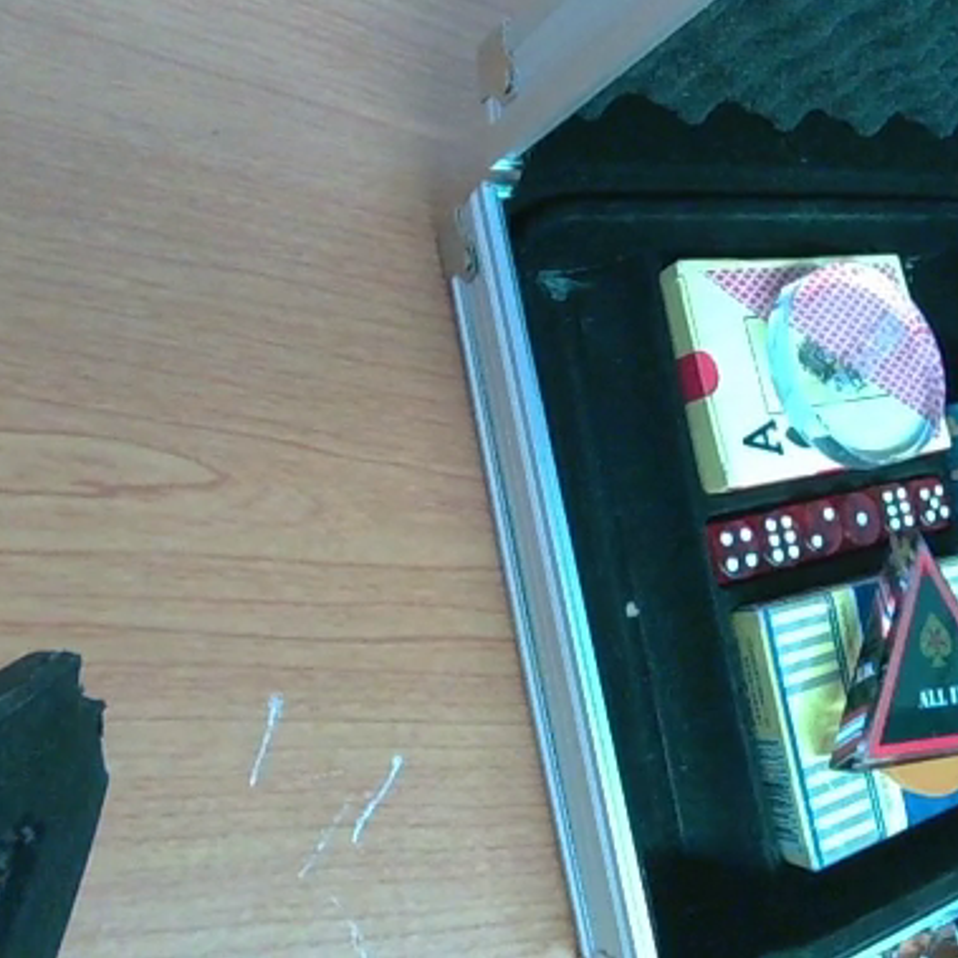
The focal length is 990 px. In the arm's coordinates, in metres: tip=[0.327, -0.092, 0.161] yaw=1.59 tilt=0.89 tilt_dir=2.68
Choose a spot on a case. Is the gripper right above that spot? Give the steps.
Case: at (666, 125)
Going straight down, the gripper lands at: (232, 703)
Error right in the picture ≈ 0.091 m
Error up in the picture ≈ 0.148 m
Picture right, in the arm's axes = (cos(yaw), sin(yaw)) = (cos(1.59), sin(1.59)) = (-0.019, 1.000)
Picture up, in the arm's axes = (-sin(yaw), cos(yaw)) = (-1.000, -0.019)
Move = error right · picture right + error up · picture up = 0.091 · (-0.019, 1.000) + 0.148 · (-1.000, -0.019) = (-0.150, 0.088) m
New position = tip + move = (0.327, -0.092) + (-0.150, 0.088) = (0.177, -0.004) m
Length of the move = √((-0.150)² + 0.088²) = 0.174 m
Lined up (within 0.02 m)? 0.174 ≥ 0.02, so no
